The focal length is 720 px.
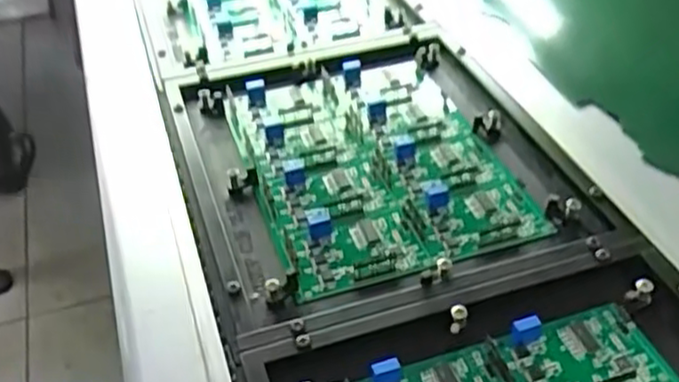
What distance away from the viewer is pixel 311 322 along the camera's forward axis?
0.353 meters

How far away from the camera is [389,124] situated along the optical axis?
0.489 metres

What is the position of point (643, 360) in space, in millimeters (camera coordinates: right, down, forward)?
(145, 81, 343)

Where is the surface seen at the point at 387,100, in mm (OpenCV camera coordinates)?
(33, -61, 485)

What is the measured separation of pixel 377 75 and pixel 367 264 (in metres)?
0.185

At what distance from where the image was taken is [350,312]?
1.176ft

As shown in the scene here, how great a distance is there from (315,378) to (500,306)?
10.1 centimetres

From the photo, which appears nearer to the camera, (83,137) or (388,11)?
(388,11)

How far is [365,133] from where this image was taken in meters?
0.481

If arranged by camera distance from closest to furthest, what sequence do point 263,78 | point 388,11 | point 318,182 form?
point 318,182 < point 263,78 < point 388,11

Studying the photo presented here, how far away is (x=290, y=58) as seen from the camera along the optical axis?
0.517 metres

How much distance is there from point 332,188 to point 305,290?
0.255ft

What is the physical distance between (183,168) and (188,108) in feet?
0.159

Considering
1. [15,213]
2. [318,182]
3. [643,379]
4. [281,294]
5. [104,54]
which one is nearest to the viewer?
[643,379]

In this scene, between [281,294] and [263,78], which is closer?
[281,294]

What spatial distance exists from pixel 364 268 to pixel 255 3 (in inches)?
10.58

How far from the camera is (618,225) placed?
15.86 inches

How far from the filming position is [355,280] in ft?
1.249

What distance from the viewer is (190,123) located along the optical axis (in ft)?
1.575

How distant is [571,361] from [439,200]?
0.122m

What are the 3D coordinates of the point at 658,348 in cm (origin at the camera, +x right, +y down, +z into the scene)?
(15.5, 7.7, 34.9)

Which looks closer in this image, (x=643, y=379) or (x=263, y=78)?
(x=643, y=379)

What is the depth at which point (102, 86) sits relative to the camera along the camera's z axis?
3.146 feet
